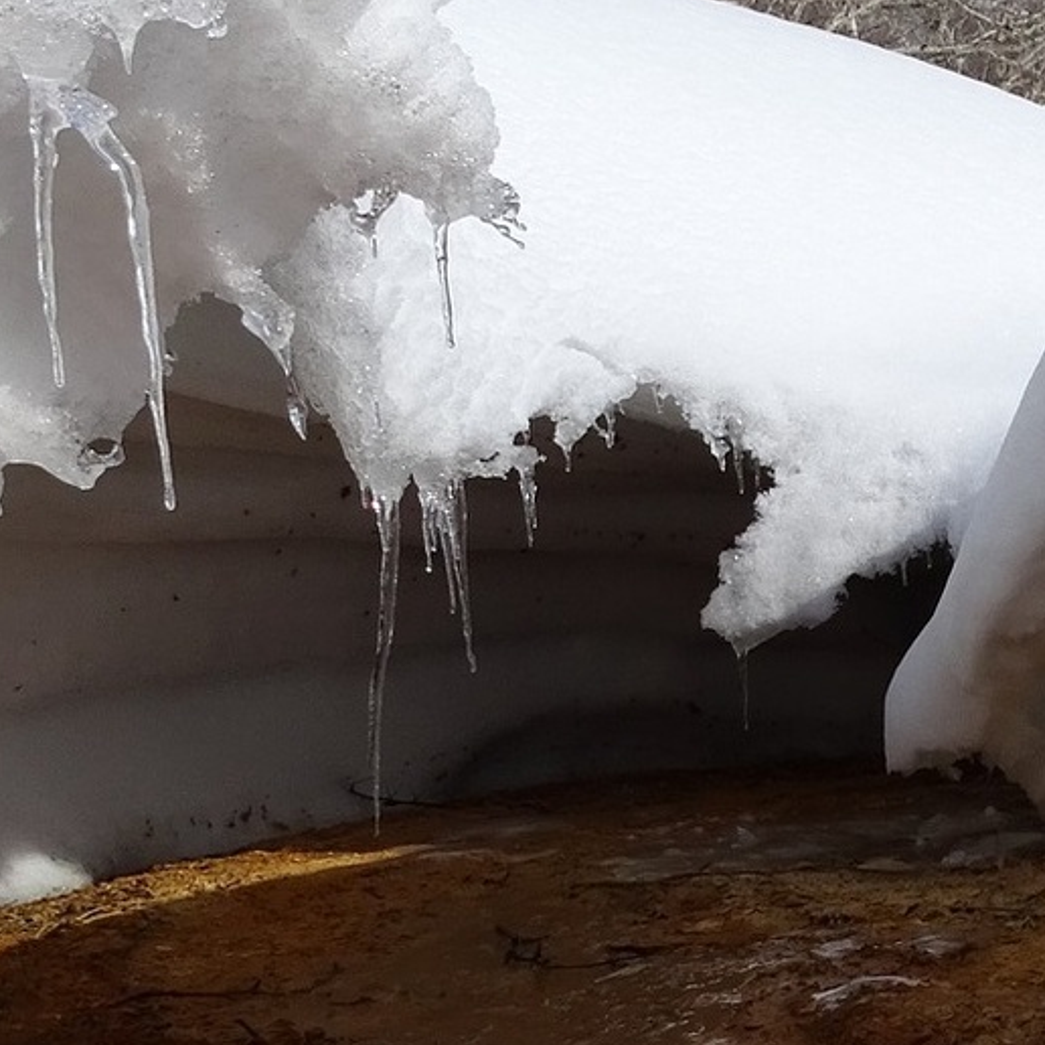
Quick one: depth of the icicle at pixel column 138, row 239 in m? Leave out the unit.
=> 1.79
Quick one: depth of pixel column 17, row 703 in m? Leave out the unit.
=> 2.49
Quick one: depth of pixel column 79, row 800 in m? Leave out the unit.
=> 2.53
Quick one: depth of pixel column 25, row 383 in m? Leave out the unit.
=> 1.99
